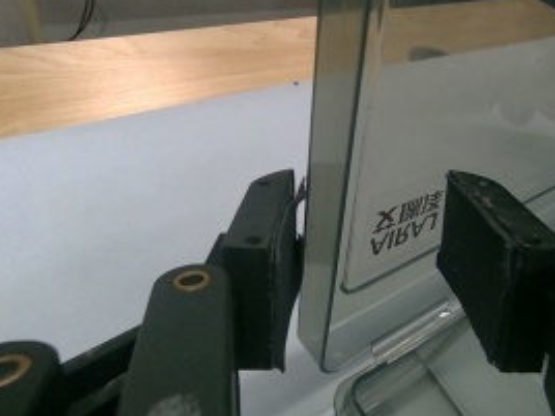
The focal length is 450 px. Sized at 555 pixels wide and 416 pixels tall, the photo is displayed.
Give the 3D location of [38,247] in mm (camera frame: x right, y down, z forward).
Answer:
(-87, 14, 174)

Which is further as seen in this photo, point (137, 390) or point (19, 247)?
point (19, 247)

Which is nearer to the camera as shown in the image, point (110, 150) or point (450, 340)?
point (450, 340)

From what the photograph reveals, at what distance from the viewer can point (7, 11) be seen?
1.44 meters

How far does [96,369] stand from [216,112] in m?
0.18

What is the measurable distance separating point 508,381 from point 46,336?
16.3cm

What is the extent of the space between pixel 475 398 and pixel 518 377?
0.02 meters

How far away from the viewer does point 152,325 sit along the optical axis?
0.07 metres

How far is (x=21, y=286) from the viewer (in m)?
0.16

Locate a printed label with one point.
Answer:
(411, 226)

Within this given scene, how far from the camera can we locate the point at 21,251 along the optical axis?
0.566 ft

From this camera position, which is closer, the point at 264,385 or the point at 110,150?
the point at 264,385

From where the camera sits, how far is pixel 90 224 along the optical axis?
0.602 feet

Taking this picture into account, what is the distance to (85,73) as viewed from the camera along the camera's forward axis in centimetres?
27.5

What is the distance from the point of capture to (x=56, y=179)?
19.5 centimetres

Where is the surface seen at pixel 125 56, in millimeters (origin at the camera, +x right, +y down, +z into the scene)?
(-94, -95, 291)

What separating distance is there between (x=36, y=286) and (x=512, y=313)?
0.15 meters

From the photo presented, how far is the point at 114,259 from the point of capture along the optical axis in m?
0.17
